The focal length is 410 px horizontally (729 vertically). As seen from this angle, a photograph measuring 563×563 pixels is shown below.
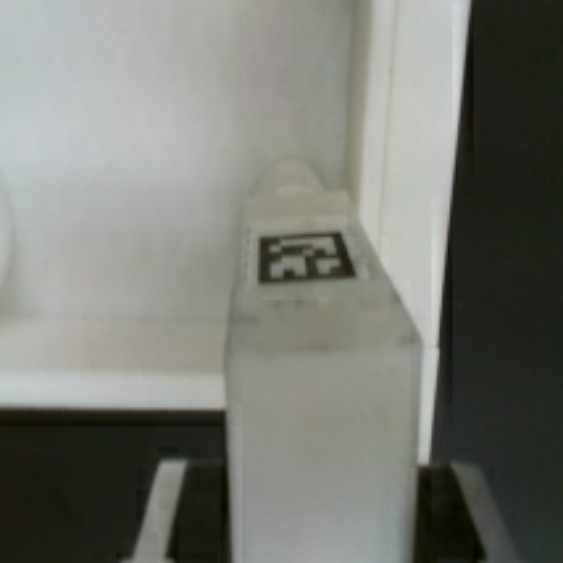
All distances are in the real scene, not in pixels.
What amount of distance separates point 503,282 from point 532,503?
5.9 cm

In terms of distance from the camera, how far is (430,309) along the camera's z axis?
131 mm

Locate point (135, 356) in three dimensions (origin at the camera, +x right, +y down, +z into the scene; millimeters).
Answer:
(-49, 14, 140)

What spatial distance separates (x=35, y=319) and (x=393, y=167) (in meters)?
0.13

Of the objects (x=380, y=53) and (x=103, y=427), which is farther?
(x=103, y=427)

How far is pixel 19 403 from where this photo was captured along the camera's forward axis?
5.32 inches

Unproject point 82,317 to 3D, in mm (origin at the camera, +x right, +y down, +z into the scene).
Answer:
(-73, 7, 155)

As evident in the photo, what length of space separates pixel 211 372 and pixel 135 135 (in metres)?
0.05

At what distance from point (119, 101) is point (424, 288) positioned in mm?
107

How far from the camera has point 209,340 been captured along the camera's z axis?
14.8 cm

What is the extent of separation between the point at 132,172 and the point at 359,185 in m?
0.08

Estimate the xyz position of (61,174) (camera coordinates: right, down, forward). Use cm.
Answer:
(-7.6, -2.1, 14.6)

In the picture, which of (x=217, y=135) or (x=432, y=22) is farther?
(x=217, y=135)

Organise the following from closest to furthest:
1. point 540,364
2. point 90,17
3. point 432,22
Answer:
1. point 432,22
2. point 90,17
3. point 540,364

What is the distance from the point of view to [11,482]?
6.70 inches

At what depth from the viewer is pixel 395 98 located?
0.12 m

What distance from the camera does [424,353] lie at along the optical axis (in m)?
0.13

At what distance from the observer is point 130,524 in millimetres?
175

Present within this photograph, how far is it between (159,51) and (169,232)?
3.5cm

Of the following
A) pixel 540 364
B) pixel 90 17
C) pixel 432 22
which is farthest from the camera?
pixel 540 364

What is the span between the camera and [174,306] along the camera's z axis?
0.15 m

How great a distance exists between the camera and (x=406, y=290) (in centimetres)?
13.0
